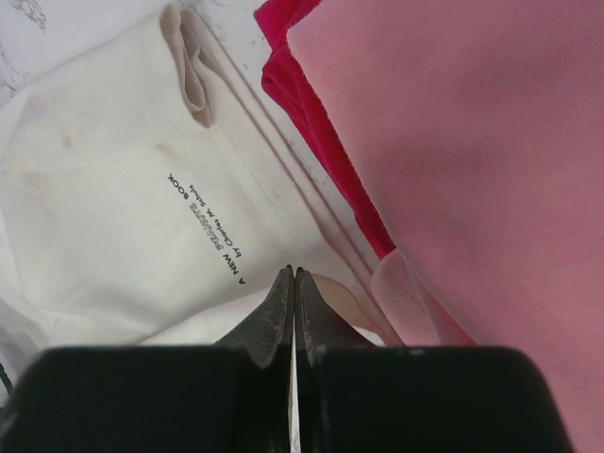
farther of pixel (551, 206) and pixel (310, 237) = pixel (310, 237)
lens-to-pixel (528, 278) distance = 9 cm
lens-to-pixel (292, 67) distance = 12 cm
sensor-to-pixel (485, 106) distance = 8 cm
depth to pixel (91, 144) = 28 cm
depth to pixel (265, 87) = 14 cm
